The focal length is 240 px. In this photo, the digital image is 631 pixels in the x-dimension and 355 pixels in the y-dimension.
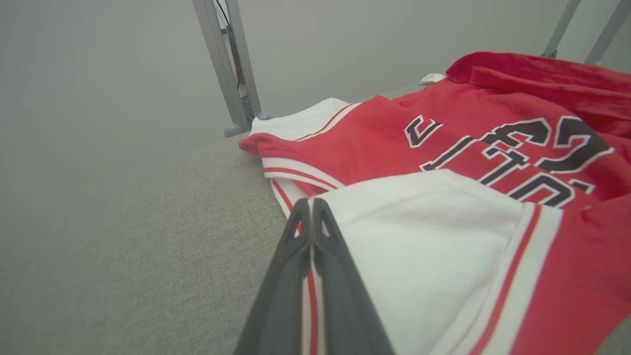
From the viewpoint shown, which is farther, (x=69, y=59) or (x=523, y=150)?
(x=69, y=59)

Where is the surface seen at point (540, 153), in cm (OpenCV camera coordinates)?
(18.3, -2.9, 18.9)

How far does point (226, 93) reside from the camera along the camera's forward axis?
1.621 feet

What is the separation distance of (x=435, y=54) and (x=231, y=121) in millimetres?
556

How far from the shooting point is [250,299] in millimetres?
130

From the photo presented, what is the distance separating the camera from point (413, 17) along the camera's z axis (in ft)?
1.784

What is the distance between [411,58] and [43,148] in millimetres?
810

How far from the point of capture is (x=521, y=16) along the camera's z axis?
653mm

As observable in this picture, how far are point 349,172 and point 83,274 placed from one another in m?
0.192

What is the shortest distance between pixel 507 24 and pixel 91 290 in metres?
1.008

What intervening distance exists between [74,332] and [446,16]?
0.810m

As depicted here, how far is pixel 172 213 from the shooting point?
0.184 meters

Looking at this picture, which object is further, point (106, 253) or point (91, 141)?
point (91, 141)

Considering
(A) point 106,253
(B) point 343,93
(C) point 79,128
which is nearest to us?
(A) point 106,253

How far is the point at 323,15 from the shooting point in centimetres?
47.2

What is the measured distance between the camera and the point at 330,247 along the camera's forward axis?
0.080 metres

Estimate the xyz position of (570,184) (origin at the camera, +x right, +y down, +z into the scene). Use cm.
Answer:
(18.2, -0.4, 16.3)

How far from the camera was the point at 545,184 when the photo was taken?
15.1 cm

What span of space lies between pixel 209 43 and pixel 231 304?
0.460m

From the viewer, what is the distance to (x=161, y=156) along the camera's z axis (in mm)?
513

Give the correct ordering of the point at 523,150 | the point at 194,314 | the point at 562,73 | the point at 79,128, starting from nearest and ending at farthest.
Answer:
1. the point at 194,314
2. the point at 523,150
3. the point at 562,73
4. the point at 79,128

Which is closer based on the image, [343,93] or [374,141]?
[374,141]

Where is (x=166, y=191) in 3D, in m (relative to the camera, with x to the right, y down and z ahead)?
(-0.128, 0.002, 0.207)
